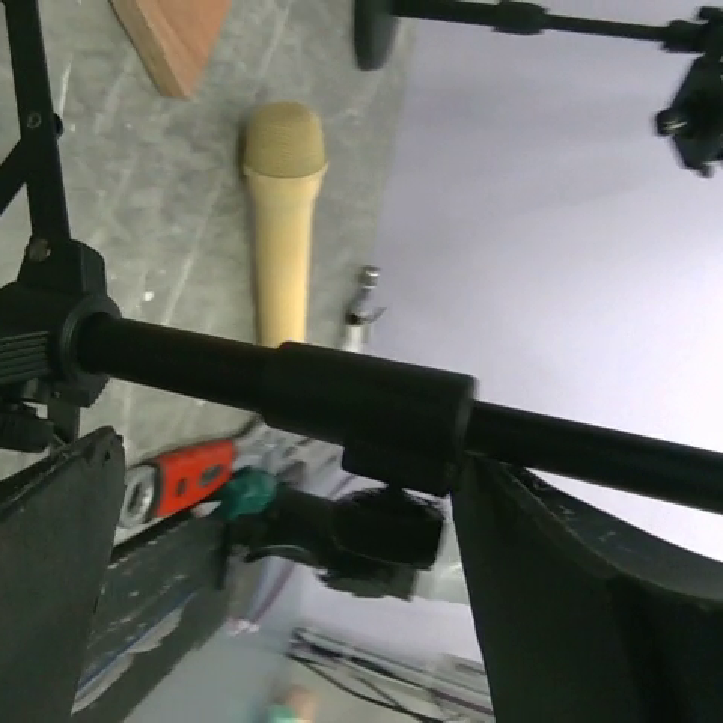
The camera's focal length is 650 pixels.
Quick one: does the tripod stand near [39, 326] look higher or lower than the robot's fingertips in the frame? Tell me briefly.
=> The tripod stand near [39, 326] is higher in the frame.
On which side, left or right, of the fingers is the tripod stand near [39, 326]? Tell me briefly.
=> To bring the tool in line with the tripod stand near [39, 326], nudge it left.
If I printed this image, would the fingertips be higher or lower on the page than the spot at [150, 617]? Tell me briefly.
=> In the image, the fingertips appear higher than the spot at [150, 617].
